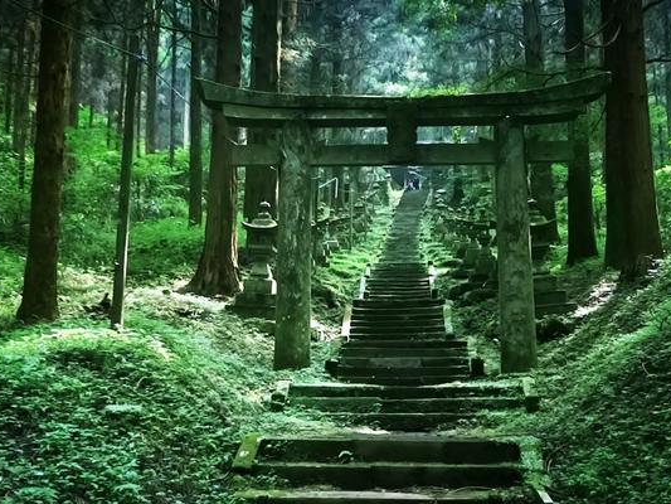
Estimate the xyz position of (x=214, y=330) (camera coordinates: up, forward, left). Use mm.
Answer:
(-1317, 11642, 2007)

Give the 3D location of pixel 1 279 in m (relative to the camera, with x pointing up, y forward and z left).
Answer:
(-0.42, 10.91, 5.10)

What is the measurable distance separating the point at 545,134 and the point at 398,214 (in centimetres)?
2221

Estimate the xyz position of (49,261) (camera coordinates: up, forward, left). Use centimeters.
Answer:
(-13, 936, 376)

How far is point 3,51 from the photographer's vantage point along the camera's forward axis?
27329 millimetres

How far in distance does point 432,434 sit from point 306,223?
14.4 feet

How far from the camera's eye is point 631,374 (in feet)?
23.2

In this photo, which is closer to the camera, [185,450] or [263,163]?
[185,450]

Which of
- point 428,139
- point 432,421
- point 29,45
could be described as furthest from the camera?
point 428,139

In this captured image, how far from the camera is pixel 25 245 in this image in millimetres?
13957

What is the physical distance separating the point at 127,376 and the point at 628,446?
4.92m

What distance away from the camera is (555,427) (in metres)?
7.23

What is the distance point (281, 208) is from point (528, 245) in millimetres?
3963

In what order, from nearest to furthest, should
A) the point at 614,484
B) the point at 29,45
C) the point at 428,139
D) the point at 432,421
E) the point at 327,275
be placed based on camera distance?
the point at 614,484
the point at 432,421
the point at 327,275
the point at 29,45
the point at 428,139

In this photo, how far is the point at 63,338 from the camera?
794 centimetres

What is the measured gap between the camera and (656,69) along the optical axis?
121ft

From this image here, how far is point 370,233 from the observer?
30.9 metres

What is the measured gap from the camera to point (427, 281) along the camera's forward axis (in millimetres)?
18217

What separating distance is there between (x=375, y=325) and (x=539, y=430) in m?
7.20

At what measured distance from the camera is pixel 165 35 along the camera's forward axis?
3928 cm

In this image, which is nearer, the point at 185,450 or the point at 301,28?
the point at 185,450

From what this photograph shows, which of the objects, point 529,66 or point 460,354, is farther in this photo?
point 529,66

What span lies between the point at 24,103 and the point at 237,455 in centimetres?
1879
